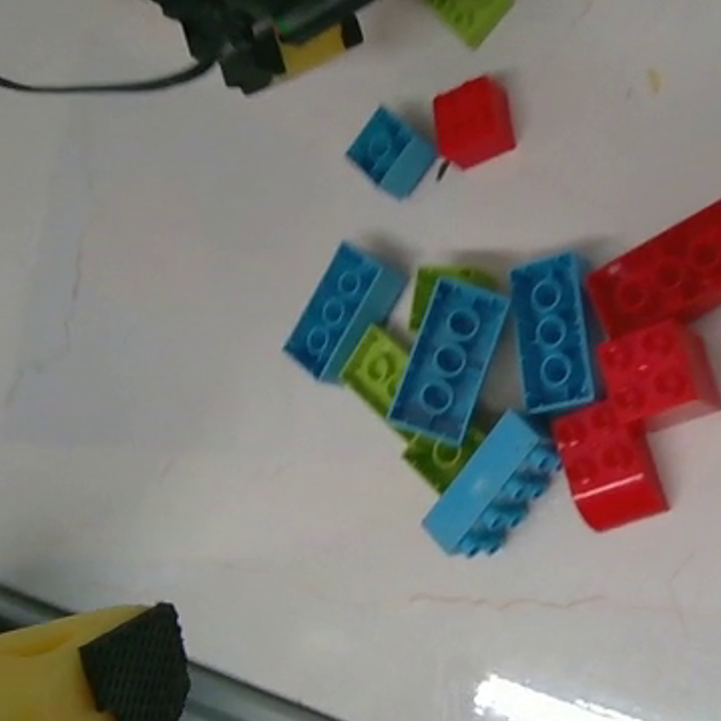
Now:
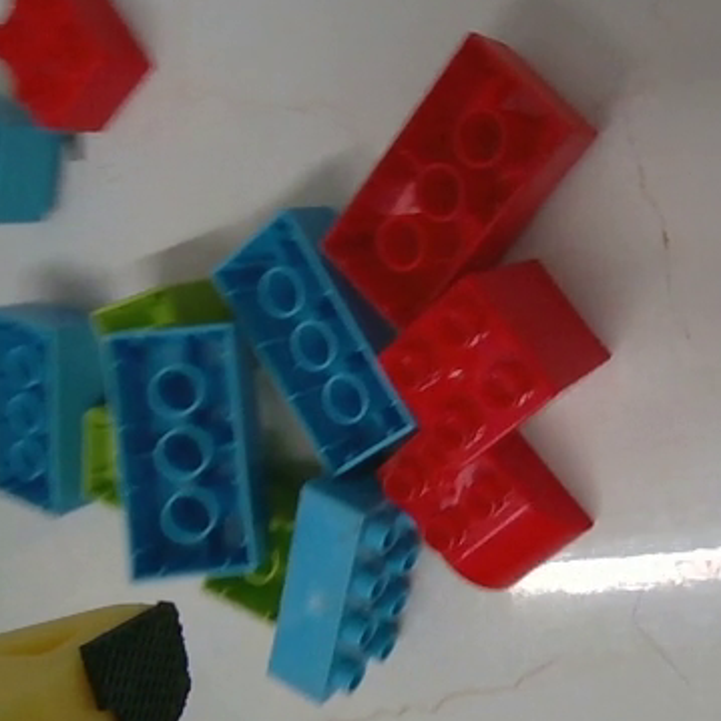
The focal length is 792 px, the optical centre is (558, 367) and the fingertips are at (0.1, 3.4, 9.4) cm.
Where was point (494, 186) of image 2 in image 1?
[698, 284]
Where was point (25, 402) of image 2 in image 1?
[336, 305]
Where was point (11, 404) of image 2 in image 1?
[327, 303]
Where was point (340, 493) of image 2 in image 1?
[528, 422]
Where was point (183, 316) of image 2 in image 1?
[484, 284]
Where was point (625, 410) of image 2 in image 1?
[718, 447]
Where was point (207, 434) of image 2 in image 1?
[465, 356]
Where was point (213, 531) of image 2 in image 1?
[445, 412]
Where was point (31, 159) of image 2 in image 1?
[414, 167]
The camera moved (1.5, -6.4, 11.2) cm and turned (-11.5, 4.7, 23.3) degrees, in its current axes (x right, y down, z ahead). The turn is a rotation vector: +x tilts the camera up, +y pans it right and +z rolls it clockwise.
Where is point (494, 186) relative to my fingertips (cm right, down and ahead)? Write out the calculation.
Same point in image 1: (698, 284)
Lens distortion: small
Corrected for the turn = (698, 284) rotated by (11.5, -4.7, -23.3) degrees = (560, 85)
Parallax in y = 85 - 186 = -101 px
Pixels from centre = 85 - 367 = -282 px
Depth = (focal length * move down - pixels from centre * move ahead) / parallax = (792 * (-6.4) - (-282) * 11.2) / (-101) = (-5068.8 - (-3158.4)) / (-101) = -1910.4 / (-101) = 18.9 cm
Right of the camera = (x - centre x) * depth / focal length = (494 - 558) * 18.9 / 792 = -1.5 cm
Down from the camera = (y - centre y) * depth / focal length = (186 - 367) * 18.9 / 792 = -4.3 cm
Offset = (right, down, depth) - fingertips = (-1.5, -4.3, 18.9) - (0.1, 3.4, 9.4) = (-1.6, -7.7, 9.5) cm
Is that point where the fingertips would close? no
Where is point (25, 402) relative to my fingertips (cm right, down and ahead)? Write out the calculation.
Same point in image 1: (336, 305)
Lens distortion: small
Corrected for the turn = (336, 305) rotated by (11.5, -4.7, -23.3) degrees = (219, 254)
Parallax in x = 219 - 25 = 194 px
Pixels from centre = 219 - 558 = -339 px
Depth = (focal length * move right - pixels from centre * move ahead) / parallax = (792 * 1.5 - (-339) * 11.2) / 194 = (1188 - (-3796.8)) / 194 = 4984.8 / 194 = 25.7 cm
Right of the camera ~ -17.5 cm
Down from the camera ~ 1.1 cm
Offset = (right, down, depth) - fingertips = (-17.5, 1.1, 25.7) - (0.1, 3.4, 9.4) = (-17.6, -2.3, 16.3) cm
Is that point where the fingertips would close? no
